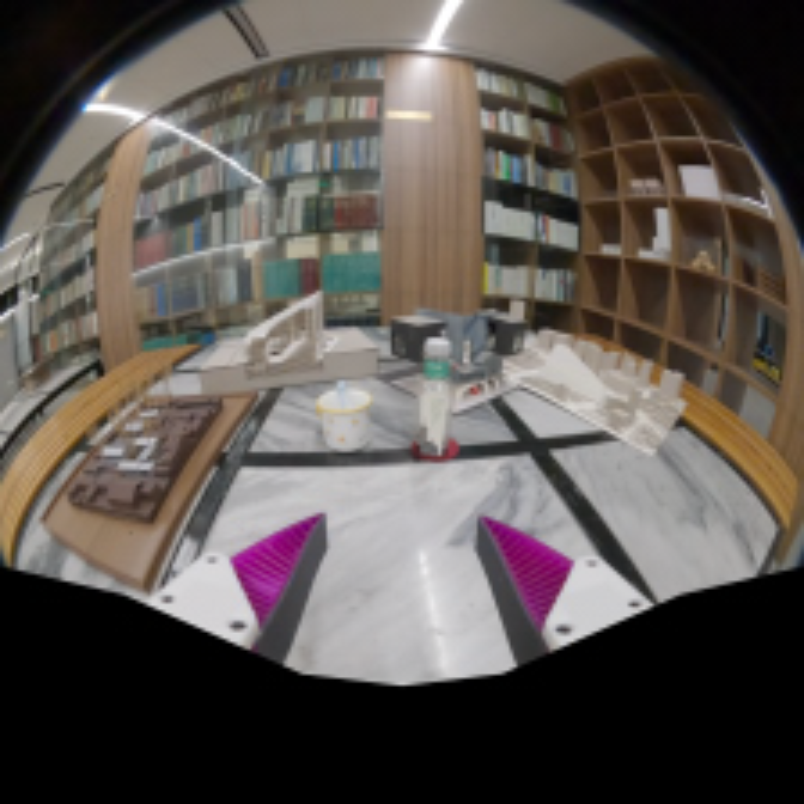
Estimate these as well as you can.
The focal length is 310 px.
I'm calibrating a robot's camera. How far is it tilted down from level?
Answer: 25 deg
